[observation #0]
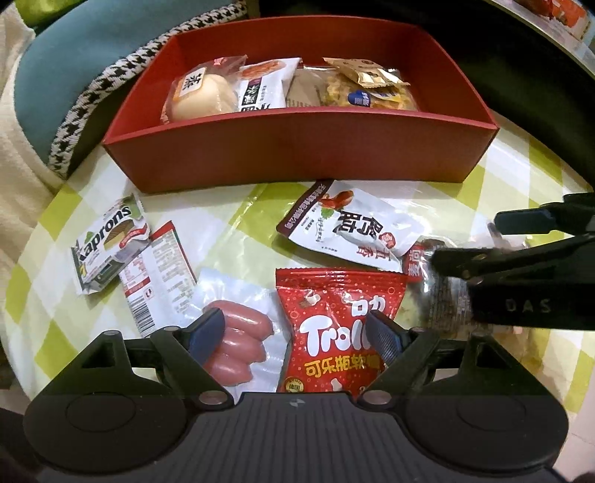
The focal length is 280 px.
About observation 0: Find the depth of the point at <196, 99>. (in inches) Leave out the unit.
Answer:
7.4
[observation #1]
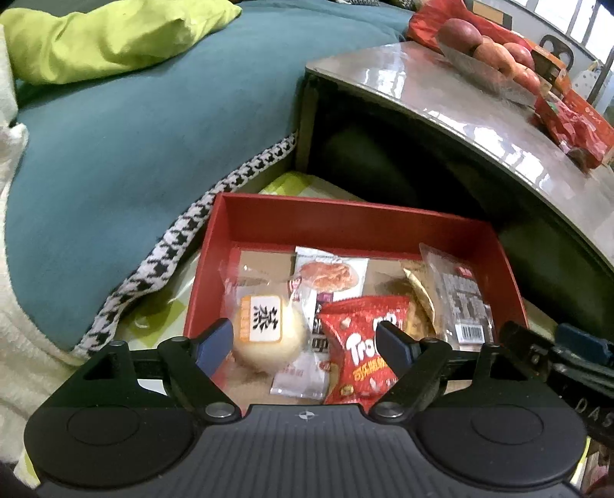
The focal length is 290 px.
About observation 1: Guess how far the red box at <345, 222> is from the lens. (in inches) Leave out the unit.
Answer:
10.5
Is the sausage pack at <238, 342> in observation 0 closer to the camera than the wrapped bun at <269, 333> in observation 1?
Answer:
Yes.
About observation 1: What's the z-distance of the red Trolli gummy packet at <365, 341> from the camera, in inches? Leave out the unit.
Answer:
8.4
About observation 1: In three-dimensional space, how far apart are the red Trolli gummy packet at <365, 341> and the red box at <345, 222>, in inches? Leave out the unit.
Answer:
4.4
